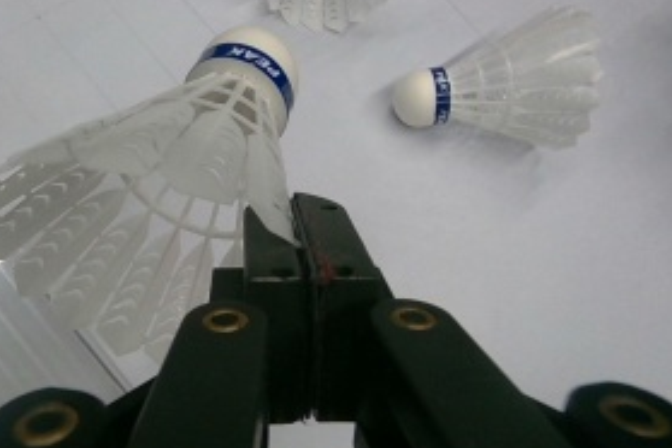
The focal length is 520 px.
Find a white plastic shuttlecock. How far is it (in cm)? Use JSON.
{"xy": [516, 85], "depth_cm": 22.3}
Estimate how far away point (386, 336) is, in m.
0.075
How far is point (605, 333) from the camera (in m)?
0.246
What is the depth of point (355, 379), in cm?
8.8
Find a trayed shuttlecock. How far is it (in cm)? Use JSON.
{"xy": [309, 10], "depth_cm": 25.5}
